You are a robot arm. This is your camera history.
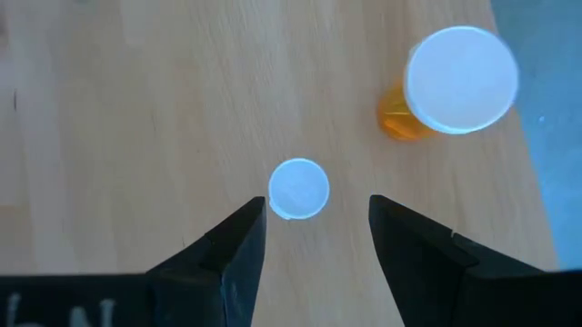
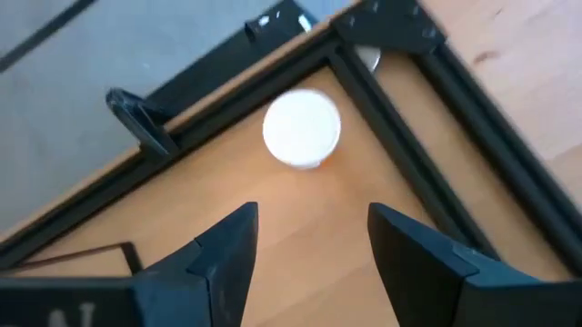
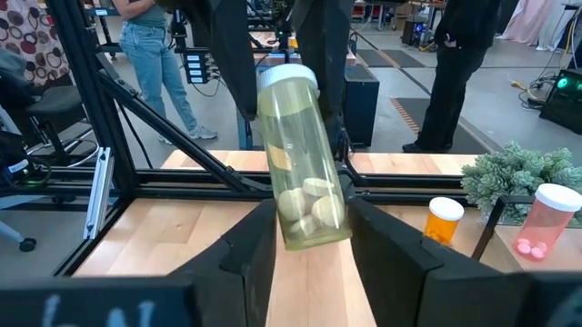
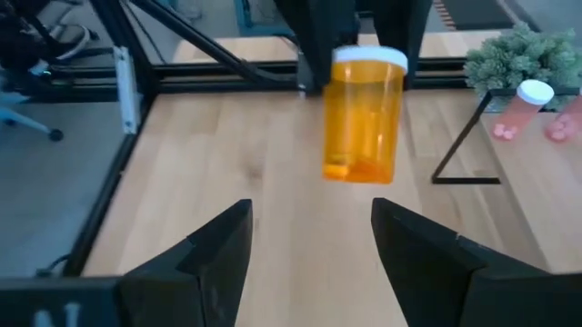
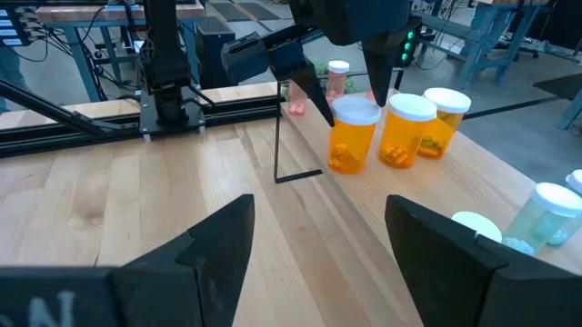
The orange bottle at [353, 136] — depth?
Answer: 11.0in or so.
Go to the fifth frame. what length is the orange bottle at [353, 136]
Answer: It's 3.1in long.
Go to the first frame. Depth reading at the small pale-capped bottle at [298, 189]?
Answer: I'd say 4.8in.
